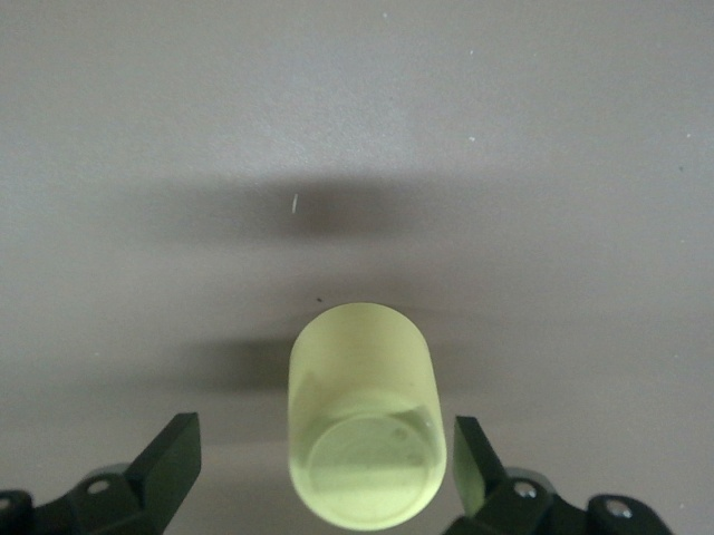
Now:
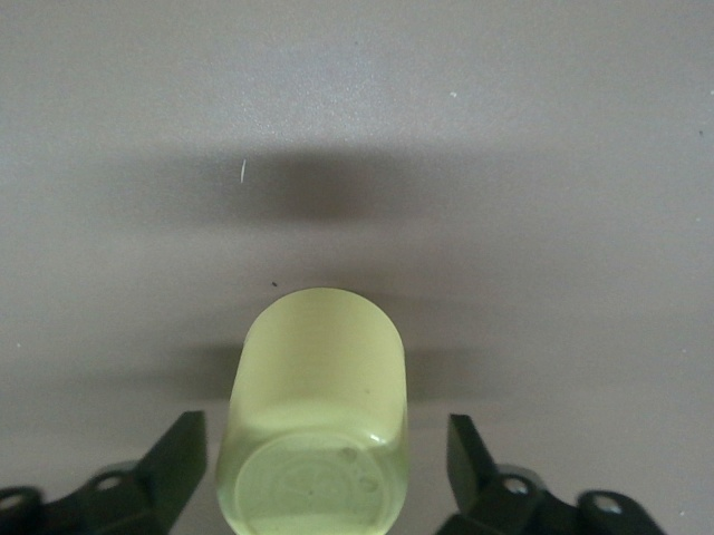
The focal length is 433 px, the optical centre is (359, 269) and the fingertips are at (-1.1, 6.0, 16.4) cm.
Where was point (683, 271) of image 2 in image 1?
[672, 285]
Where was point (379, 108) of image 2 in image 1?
[410, 151]
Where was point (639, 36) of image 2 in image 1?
[626, 91]
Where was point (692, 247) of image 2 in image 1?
[679, 265]
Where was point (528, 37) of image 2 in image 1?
[533, 92]
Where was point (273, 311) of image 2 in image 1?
[320, 323]
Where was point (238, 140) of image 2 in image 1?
[271, 171]
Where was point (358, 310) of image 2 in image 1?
[393, 320]
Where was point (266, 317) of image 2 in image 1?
[314, 328]
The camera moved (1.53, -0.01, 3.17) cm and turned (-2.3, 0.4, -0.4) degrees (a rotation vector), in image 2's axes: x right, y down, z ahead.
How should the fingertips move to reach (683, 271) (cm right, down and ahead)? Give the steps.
Same point in image 1: (672, 285)
Lens distortion: small
Corrected for the turn = (672, 285) rotated by (2.3, -0.4, 0.4) degrees = (667, 270)
Shift in x = 667 - 683 = -16 px
Pixels from centre = 667 - 359 = 308 px
Depth = (focal length * move right - pixels from centre * move ahead) / shift = (433 * 1.53 - 308 * 3.17) / (-16) = (662.49 - 976.36) / (-16) = -313.87 / (-16) = 19.6 cm
Right of the camera = (x - centre x) * depth / focal length = (683 - 359) * 19.6 / 433 = 14.7 cm
Down from the camera = (y - centre y) * depth / focal length = (271 - 269) * 19.6 / 433 = 0.1 cm
Offset = (right, down, depth) - fingertips = (14.7, 0.1, 19.6) - (-1.1, 6.0, 16.4) = (15.8, -5.9, 3.2) cm
Between the fingers? no
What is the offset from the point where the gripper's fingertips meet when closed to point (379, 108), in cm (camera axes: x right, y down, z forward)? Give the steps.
Same point in image 1: (410, 151)
Lens distortion: small
Corrected for the turn = (410, 151) rotated by (2.3, -0.4, 0.4) degrees = (408, 133)
Shift in x = 408 - 379 = 29 px
Pixels from centre = 408 - 359 = 49 px
Depth = (focal length * move right - pixels from centre * move ahead) / shift = (433 * 1.53 - 49 * 3.17) / 29 = (662.49 - 155.33) / 29 = 507.16 / 29 = 17.5 cm
Right of the camera = (x - centre x) * depth / focal length = (379 - 359) * 17.5 / 433 = 0.8 cm
Down from the camera = (y - centre y) * depth / focal length = (108 - 269) * 17.5 / 433 = -6.5 cm
Offset = (right, down, depth) - fingertips = (0.8, -6.5, 17.5) - (-1.1, 6.0, 16.4) = (1.9, -12.5, 1.1) cm
Between the fingers? no
